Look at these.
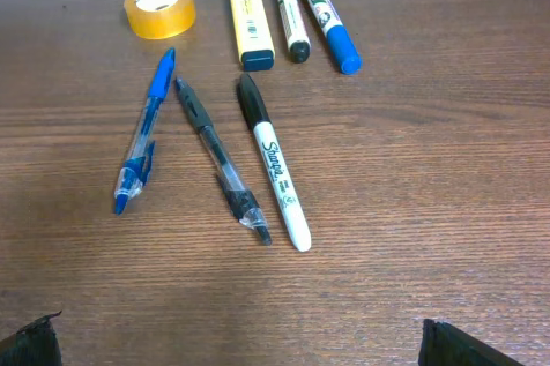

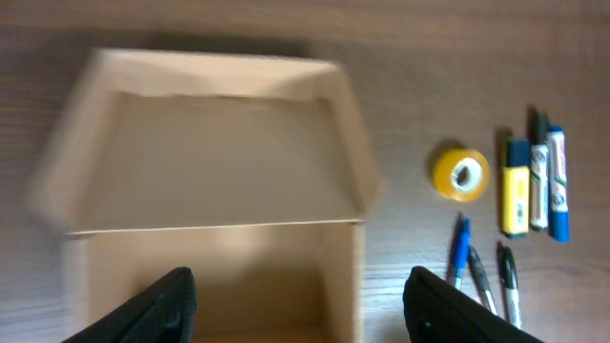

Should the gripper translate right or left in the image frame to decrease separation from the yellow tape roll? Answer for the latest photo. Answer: right
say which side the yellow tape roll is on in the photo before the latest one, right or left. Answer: left
